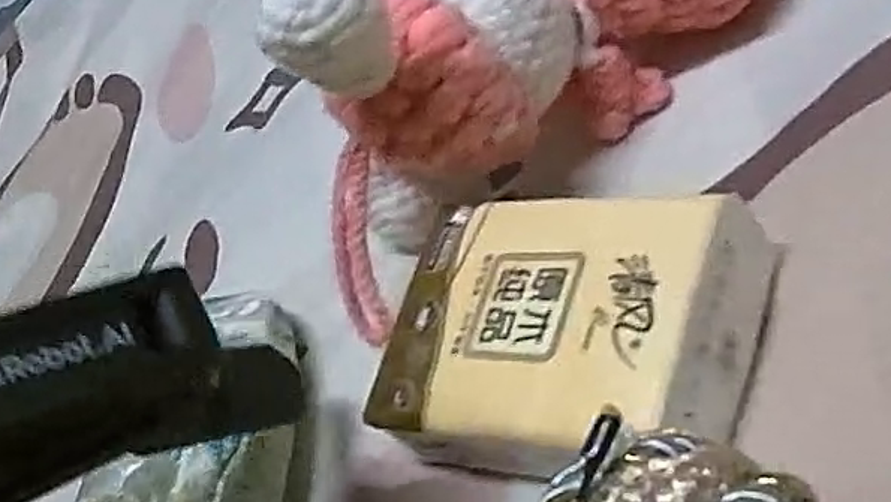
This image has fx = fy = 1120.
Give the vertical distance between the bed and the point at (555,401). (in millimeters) about 24 mm
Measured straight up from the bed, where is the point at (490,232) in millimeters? about 22 mm
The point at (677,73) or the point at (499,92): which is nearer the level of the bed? the point at (677,73)
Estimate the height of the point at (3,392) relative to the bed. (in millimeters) about 106 mm
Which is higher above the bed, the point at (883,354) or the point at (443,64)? the point at (443,64)
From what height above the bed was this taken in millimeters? about 180 mm
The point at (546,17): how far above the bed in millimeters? about 35 mm
